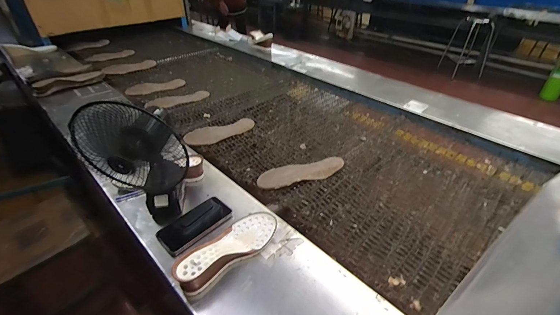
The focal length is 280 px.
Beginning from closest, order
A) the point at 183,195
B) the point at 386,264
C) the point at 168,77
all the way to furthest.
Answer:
the point at 386,264, the point at 183,195, the point at 168,77

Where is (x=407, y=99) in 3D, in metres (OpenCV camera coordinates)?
(0.545, -0.248, 1.213)

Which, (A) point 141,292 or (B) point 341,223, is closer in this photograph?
(B) point 341,223

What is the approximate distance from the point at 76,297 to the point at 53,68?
3.562 feet

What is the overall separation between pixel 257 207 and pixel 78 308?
1035mm

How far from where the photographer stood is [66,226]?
3.202 feet

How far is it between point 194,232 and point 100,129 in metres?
0.282

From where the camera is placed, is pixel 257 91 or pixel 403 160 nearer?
pixel 403 160

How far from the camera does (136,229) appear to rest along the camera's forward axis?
655 mm

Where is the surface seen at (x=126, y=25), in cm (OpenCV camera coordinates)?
(-110.0, -94.1, 203.7)

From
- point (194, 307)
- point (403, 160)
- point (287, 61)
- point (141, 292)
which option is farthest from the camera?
point (287, 61)

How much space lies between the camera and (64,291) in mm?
1175

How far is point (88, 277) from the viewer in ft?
4.026

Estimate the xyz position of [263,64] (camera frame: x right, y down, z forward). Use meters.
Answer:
(-0.091, -0.524, 1.604)

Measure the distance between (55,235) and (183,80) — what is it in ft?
2.799

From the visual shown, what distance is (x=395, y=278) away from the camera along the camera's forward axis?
0.590m

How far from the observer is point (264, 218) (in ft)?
2.104

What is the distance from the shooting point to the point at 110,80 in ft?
4.632

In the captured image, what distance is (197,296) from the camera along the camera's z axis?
0.527 metres

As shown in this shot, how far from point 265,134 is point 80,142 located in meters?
0.608

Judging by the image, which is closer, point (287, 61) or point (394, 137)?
point (394, 137)

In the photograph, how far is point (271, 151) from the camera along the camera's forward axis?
961 mm

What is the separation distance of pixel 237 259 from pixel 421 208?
50.5 cm
